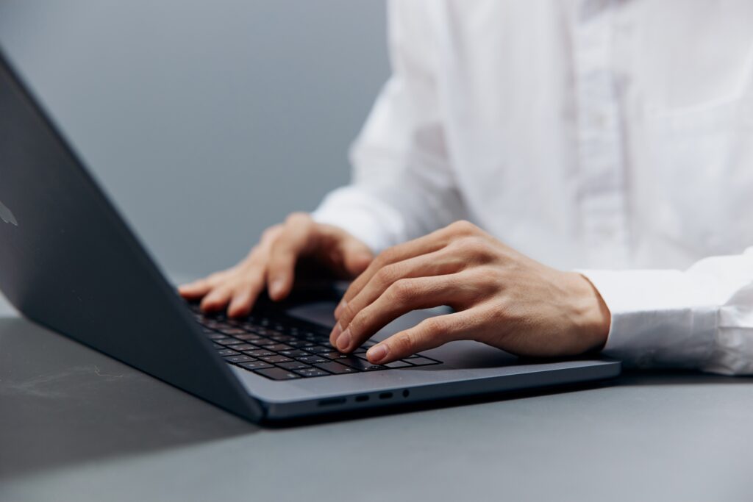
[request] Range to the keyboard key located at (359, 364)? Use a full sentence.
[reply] The keyboard key located at (359, 364) lies at roughly 26.0 inches from the camera.
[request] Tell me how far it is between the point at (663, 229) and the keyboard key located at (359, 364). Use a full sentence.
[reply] From the point at (663, 229) to the keyboard key located at (359, 364) it is 18.0 inches.
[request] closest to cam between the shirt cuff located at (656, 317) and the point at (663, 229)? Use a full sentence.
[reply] Between the shirt cuff located at (656, 317) and the point at (663, 229), the one that comes first in depth is the shirt cuff located at (656, 317).
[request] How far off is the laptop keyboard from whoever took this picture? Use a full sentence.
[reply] The camera is separated from the laptop keyboard by 27.9 inches.
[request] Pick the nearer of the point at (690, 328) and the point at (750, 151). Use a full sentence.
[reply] In this photo, of the point at (690, 328) and the point at (750, 151), the one closer to the camera is the point at (690, 328).
